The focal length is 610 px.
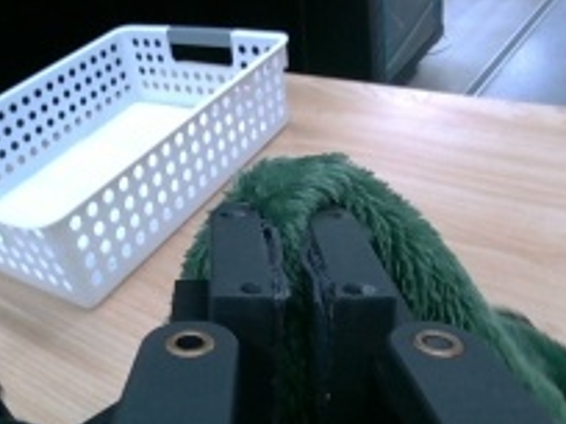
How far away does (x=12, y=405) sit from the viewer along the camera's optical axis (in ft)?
1.123

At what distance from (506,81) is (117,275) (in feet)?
5.736

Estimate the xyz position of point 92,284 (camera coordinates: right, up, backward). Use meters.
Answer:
(-0.126, -0.048, -0.390)

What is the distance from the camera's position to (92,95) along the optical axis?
604 mm

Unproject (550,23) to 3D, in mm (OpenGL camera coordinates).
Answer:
(933, 663, -2202)

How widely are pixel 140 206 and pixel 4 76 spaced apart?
0.716 meters

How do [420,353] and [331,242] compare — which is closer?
[420,353]

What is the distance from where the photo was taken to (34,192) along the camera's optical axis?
1.739ft

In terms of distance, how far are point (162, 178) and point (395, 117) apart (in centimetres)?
23.5

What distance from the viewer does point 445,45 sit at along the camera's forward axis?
218.2 cm

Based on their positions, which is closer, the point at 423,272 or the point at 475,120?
the point at 423,272

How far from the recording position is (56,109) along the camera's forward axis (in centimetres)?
56.8

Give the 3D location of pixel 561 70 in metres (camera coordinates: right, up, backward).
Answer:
(0.845, 0.432, -1.918)

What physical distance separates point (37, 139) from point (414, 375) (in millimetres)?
555

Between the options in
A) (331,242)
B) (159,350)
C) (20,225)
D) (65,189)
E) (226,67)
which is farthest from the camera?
(226,67)

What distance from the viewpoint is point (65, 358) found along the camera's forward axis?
1.205ft

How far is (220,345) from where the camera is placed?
0.228 feet

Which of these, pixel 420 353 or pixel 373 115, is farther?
pixel 373 115

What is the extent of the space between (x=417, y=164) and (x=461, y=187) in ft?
0.144

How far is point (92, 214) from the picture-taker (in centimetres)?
37.5

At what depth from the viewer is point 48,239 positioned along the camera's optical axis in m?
0.355

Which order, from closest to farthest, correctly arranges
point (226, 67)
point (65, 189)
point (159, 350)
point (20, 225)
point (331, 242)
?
point (159, 350)
point (331, 242)
point (20, 225)
point (65, 189)
point (226, 67)

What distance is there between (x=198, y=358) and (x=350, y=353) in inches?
0.89
